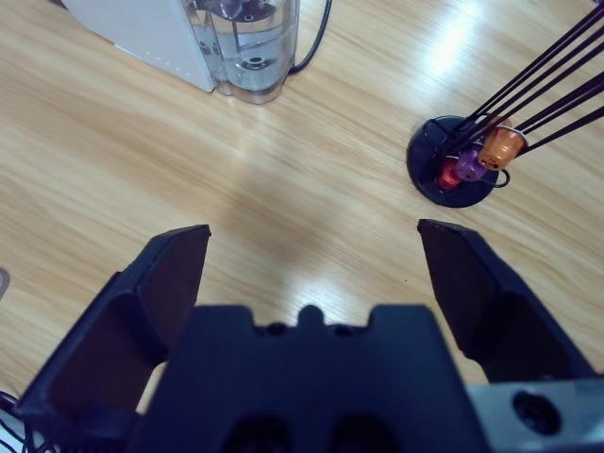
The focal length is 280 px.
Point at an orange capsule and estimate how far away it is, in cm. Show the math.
Pixel: (504, 142)
Opposite edges: (487, 135), (512, 159)
Apparent span = sqrt((512 - 487)^2 + (159 - 135)^2) = 35 px
True span ≈ 2.8 cm
Distance = focal length * true span / apparent span = 280 * 2.8 / 35 = 22.4 cm
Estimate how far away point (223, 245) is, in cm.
30.2
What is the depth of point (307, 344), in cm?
5.0
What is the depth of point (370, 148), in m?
0.329
